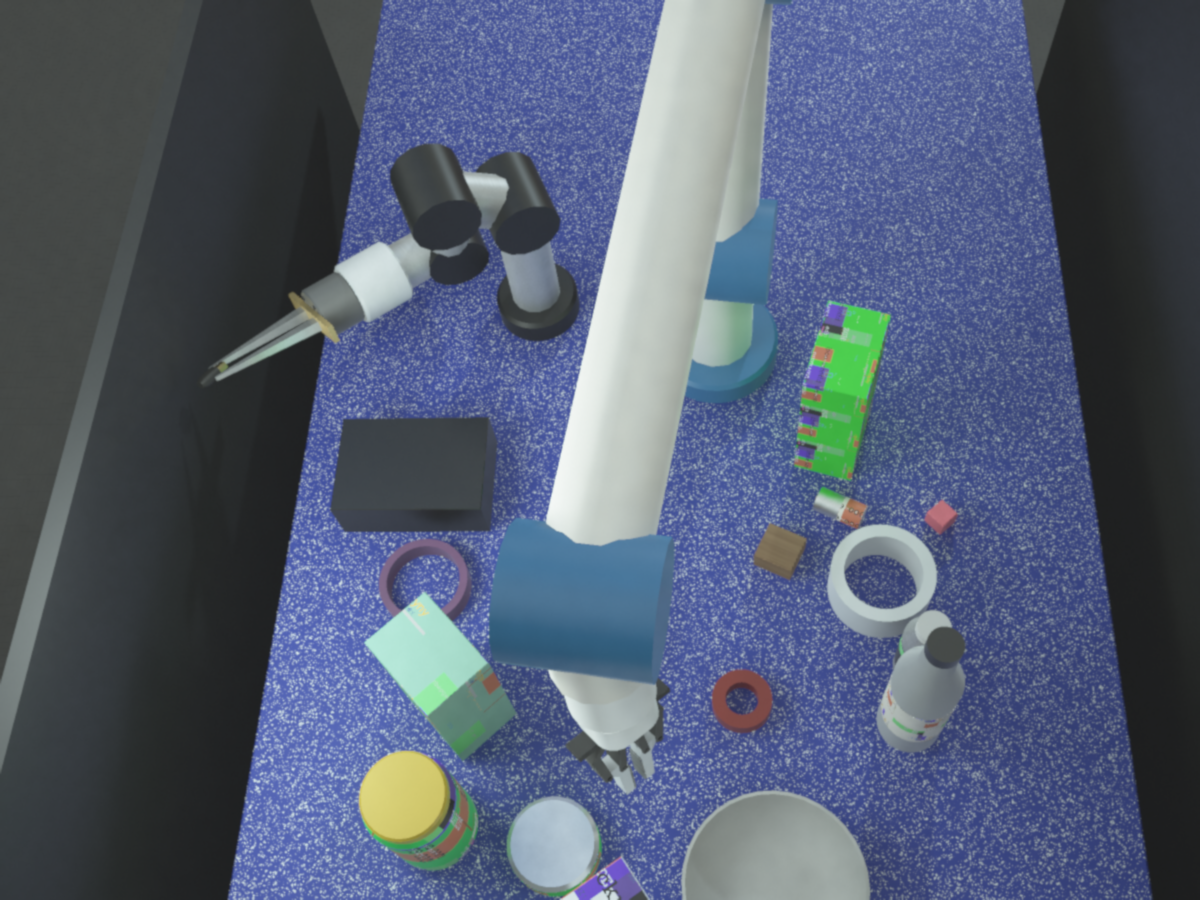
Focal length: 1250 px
Question: Measure how far the can located at column 554, row 846 and the surface at column 1194, row 652 are from each other. Round it. Spell it out.
Answer: Two feet.

Question: the surface at column 982, row 40 further from lens than the box located at column 840, row 389
Return a boolean.
Answer: True

Question: depth from camera for the block located at column 941, row 517
Round it. Spell it out.
Answer: Four feet.

Question: what is distance of the can located at column 554, row 846 to the camera
Round it. Spell it out.
Answer: Four feet.

Question: Find out if the surface at column 768, row 331 is farther than 2.4 feet from the camera
Return a boolean.
Answer: True

